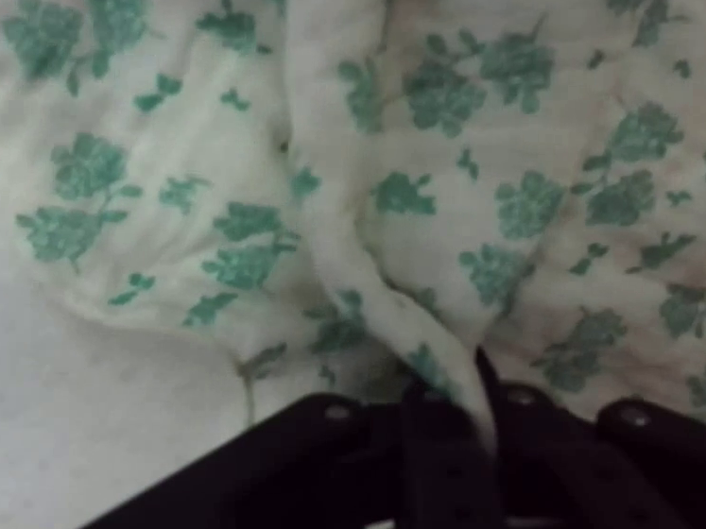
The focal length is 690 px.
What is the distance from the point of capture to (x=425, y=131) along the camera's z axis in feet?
0.472

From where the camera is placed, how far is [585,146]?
15.1 centimetres

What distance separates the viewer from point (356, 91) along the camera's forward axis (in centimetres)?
13.5

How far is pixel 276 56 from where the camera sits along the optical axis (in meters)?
0.136

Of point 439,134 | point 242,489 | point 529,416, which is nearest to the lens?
point 242,489

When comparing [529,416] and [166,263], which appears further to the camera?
[166,263]

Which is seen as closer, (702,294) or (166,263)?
(166,263)

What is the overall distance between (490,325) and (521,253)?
17 millimetres

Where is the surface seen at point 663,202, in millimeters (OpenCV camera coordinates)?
(69, -14, 159)

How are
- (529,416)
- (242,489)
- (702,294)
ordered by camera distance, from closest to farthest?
(242,489)
(529,416)
(702,294)

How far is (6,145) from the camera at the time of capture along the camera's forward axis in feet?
0.434

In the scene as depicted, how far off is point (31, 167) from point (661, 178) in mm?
133

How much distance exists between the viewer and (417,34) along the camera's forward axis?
0.458 feet

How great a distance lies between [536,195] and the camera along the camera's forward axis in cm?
14.6

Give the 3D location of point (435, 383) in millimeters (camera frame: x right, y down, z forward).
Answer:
(15, 22, 131)

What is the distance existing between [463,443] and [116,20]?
9.8cm

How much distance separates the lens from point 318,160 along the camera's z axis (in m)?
0.138

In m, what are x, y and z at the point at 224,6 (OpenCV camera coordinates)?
(-0.025, -0.049, 0.134)

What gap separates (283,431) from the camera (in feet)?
0.369

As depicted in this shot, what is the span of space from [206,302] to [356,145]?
4.7 centimetres

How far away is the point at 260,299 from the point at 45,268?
4.5cm

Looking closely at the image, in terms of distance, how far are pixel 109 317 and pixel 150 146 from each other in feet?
0.127

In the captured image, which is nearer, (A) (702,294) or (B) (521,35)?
(B) (521,35)
